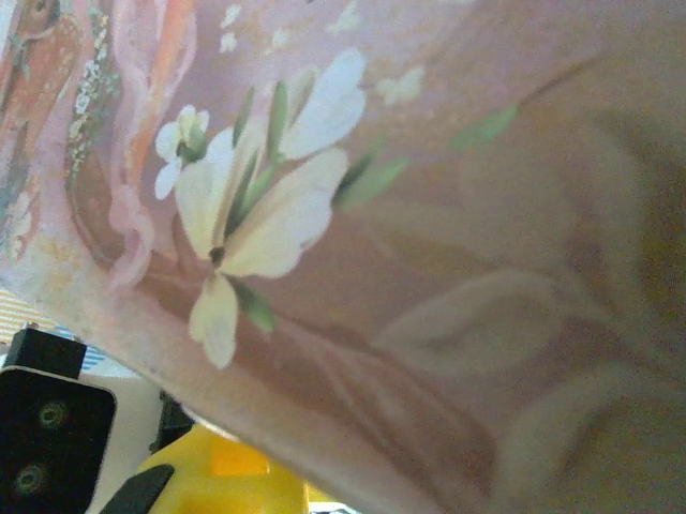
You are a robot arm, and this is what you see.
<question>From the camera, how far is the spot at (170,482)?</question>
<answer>Around 6.0 cm.</answer>
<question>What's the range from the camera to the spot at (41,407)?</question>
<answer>It's about 13.0 cm away.</answer>
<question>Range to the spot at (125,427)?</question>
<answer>14.9 cm from the camera.</answer>
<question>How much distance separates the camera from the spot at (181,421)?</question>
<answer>The depth is 15.0 cm.</answer>
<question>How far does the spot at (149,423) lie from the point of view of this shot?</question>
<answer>About 15.5 cm.</answer>
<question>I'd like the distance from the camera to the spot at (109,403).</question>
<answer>About 14.5 cm.</answer>
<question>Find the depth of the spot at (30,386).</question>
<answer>Maybe 13.0 cm.</answer>
